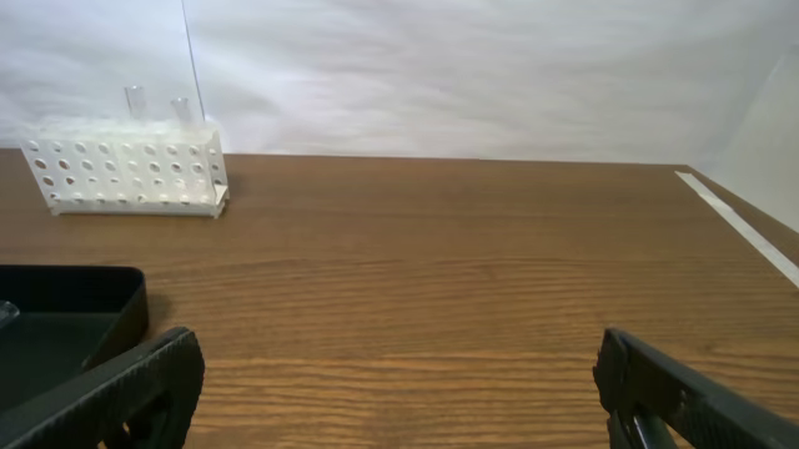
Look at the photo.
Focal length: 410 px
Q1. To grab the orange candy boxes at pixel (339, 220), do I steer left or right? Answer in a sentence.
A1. I don't see any orange candy boxes in this image.

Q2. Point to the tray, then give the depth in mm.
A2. (69, 299), 314 mm

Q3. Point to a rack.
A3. (125, 168)

